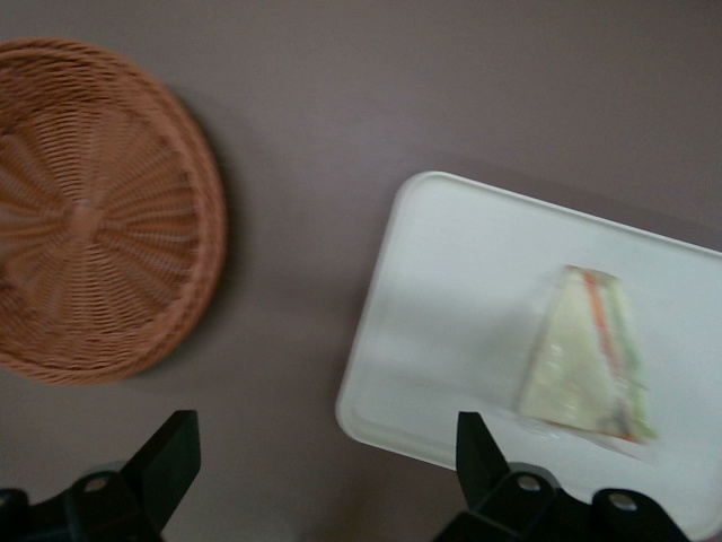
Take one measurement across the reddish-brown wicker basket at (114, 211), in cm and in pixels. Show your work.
Real size ~ 27.2 cm
Opposite edges: (112, 53), (112, 379)
Size in the image = 379 - 53 = 326 px
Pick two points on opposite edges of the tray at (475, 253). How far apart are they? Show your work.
Real size ~ 23.8 cm
Opposite edges: (529, 462), (600, 219)
Size in the image = sqrt((600 - 529)**2 + (462 - 219)**2) = 253 px
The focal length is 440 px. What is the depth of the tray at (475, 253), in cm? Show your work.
Depth = focal length * real size / size in the image = 440 * 23.8 / 253 = 41.4 cm
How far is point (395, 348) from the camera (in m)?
0.416
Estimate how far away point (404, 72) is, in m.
0.383
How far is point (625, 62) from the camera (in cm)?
36.7
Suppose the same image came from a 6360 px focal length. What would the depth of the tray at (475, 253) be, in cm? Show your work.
Depth = focal length * real size / size in the image = 6360 * 23.8 / 253 = 598.3 cm
